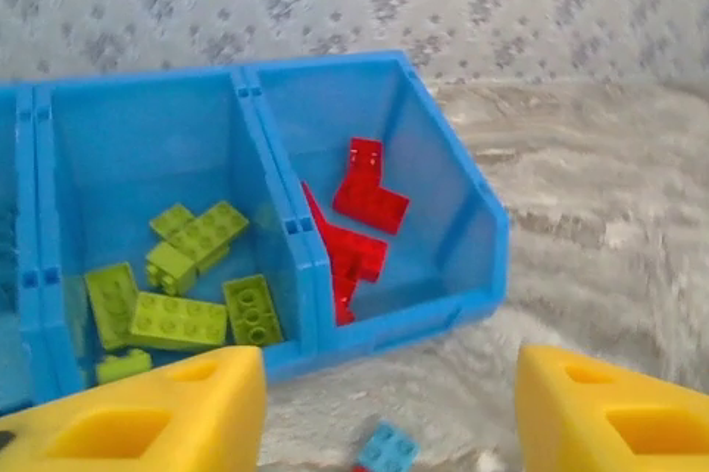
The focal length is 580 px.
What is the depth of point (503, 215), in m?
0.430
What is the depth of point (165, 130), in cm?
48.5
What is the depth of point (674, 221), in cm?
62.7
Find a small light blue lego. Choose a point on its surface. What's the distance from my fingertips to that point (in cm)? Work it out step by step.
Where the fingertips would meet: at (388, 378), depth ≈ 9.3 cm
Small light blue lego: at (389, 455), depth ≈ 38.5 cm
Ahead = object depth - fingertip depth = 38.5 - 9.3 = 29.2 cm
Right of the fingertips ≈ 0.4 cm
Down from the fingertips ≈ 16.2 cm
Total distance = sqrt(ahead^2 + right^2 + down^2) = sqrt(29.2^2 + 0.4^2 + 16.2^2) = 33.4 cm
